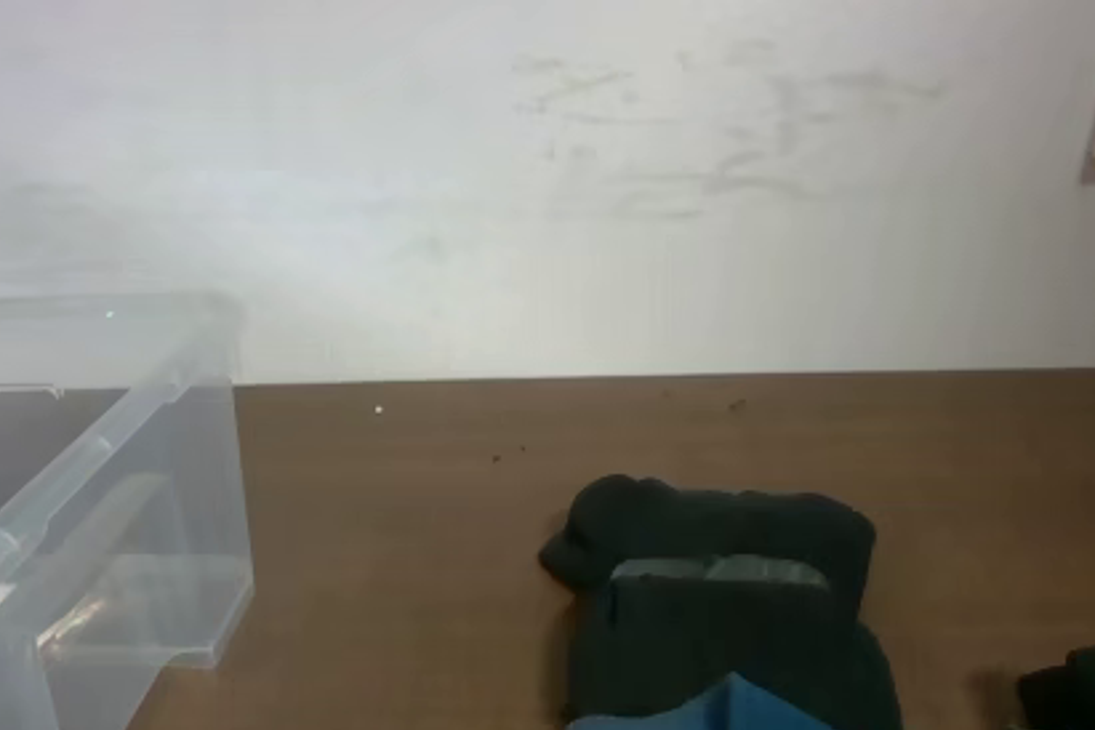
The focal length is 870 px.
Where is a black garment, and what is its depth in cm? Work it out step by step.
Position in the image: (638, 520)
Edges: (563, 530), (870, 560)
Size in pixels = √((870 - 563)² + (560 - 530)²) = 308 px
Physical size ≈ 13.9 cm
Distance from the camera = focal length · physical size / size in pixels = 870 · 13.9 / 308 = 39.3 cm
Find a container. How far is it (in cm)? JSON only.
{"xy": [11, 427], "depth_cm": 41.0}
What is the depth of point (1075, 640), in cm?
36.5
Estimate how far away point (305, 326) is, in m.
0.616
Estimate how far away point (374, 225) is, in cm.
57.5
